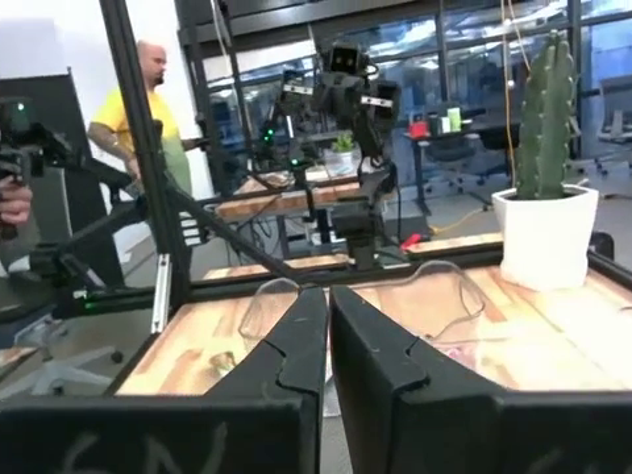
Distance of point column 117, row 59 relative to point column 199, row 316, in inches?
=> 18.4 in.
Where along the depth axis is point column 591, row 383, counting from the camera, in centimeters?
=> 46.2 cm.
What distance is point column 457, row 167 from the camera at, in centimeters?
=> 484.1 cm.
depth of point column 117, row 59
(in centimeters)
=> 71.2 cm.
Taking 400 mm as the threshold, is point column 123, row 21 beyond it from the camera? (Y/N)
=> Y.
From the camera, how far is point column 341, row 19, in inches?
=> 189.1 in.
